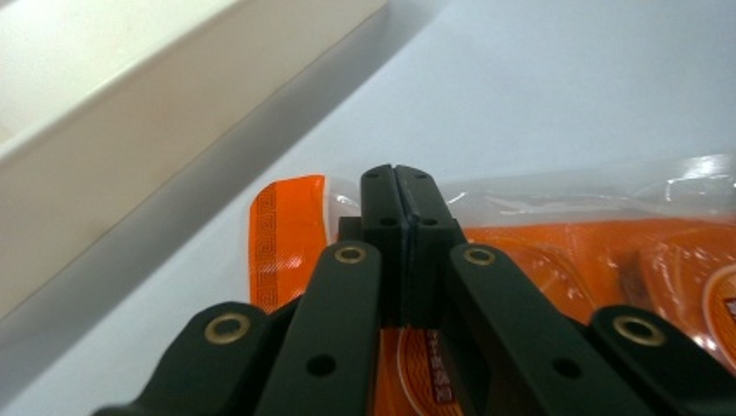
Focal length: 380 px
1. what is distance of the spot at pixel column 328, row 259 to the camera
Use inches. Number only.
2.9
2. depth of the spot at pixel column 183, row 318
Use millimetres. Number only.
115
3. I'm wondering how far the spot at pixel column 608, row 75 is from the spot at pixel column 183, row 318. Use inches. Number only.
7.7
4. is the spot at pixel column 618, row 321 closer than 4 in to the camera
Yes
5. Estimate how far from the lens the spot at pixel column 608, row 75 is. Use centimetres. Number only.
16.6
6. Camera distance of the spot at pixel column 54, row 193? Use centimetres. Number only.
9.5
